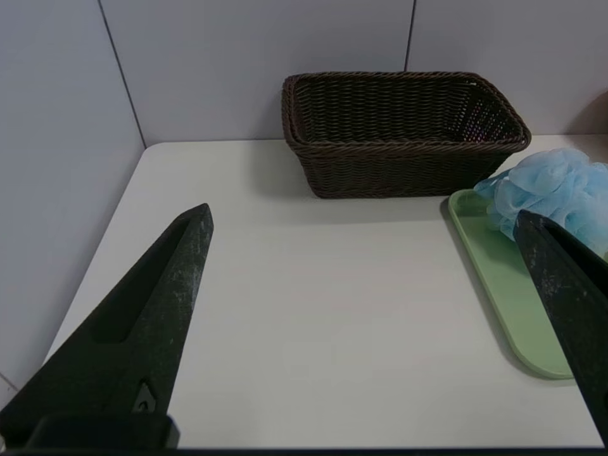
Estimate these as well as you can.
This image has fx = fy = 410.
The longest visible dimension of the dark brown basket is 289mm.
